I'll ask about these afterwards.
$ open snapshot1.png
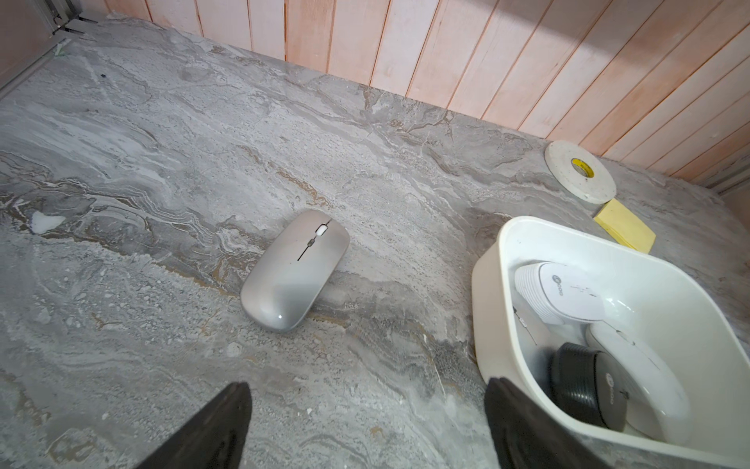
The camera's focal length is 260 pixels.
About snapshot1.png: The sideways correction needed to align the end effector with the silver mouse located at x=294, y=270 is 6.0 centimeters to the left.
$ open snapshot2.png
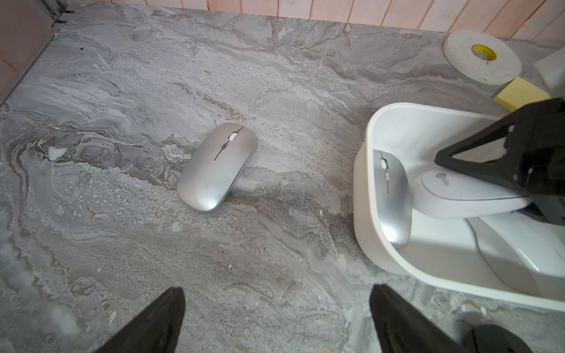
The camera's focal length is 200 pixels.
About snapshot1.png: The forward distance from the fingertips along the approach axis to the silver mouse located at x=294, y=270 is 11.5 centimeters.
